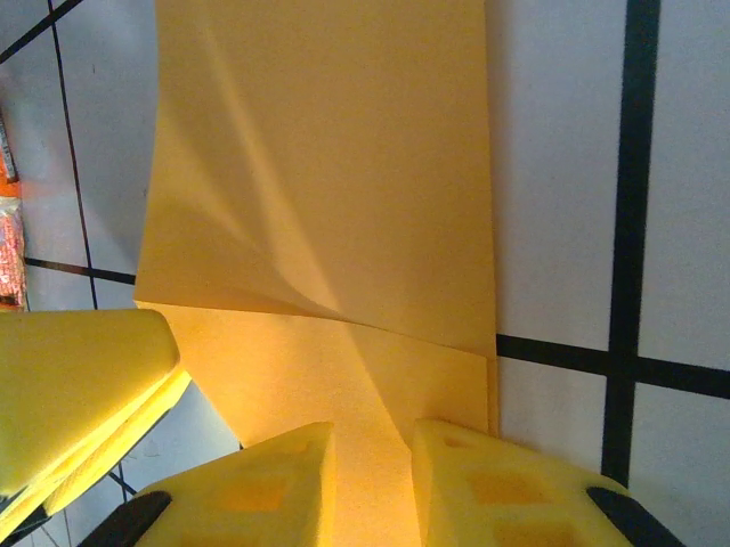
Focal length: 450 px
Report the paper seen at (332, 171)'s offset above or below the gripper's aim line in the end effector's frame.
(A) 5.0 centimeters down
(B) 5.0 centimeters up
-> (B) 5.0 centimeters up
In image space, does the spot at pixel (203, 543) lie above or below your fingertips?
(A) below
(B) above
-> (A) below
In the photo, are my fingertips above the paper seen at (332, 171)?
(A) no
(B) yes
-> (A) no
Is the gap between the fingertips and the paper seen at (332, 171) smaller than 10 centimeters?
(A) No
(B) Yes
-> (B) Yes
